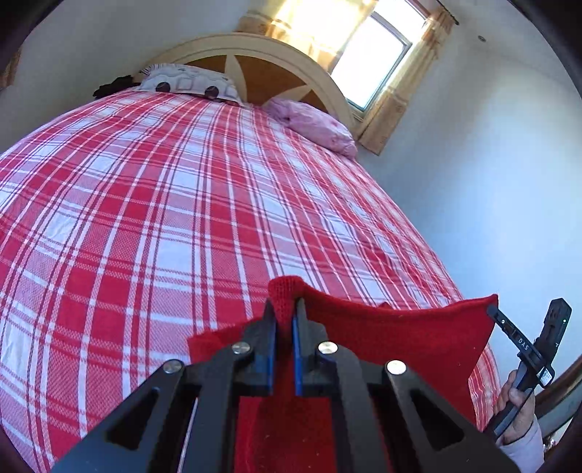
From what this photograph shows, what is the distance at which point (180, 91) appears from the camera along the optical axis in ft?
2.814

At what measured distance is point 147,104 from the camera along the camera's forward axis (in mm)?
549

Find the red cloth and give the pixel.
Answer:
(407, 338)

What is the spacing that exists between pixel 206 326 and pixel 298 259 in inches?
6.93

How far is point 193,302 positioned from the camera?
203 millimetres

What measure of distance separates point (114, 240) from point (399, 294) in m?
0.476

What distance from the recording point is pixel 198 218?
0.290m

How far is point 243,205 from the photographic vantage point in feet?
1.195

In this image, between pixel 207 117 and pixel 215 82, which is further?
pixel 215 82

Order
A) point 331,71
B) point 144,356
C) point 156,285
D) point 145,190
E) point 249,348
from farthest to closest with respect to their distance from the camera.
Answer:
point 331,71 → point 145,190 → point 156,285 → point 144,356 → point 249,348

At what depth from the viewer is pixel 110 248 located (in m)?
0.187

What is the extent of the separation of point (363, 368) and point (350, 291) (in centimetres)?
27.0

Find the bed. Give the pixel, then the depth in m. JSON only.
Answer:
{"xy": [145, 218], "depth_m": 0.240}

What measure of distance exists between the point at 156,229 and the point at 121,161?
19.0 centimetres

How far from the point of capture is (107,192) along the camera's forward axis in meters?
0.234

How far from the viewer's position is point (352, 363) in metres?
0.072

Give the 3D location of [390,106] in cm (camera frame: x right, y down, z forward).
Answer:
(93.3, -126.1, 153.0)

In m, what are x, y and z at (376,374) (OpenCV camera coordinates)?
(0.036, 0.049, 0.072)

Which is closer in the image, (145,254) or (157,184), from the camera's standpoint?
(145,254)
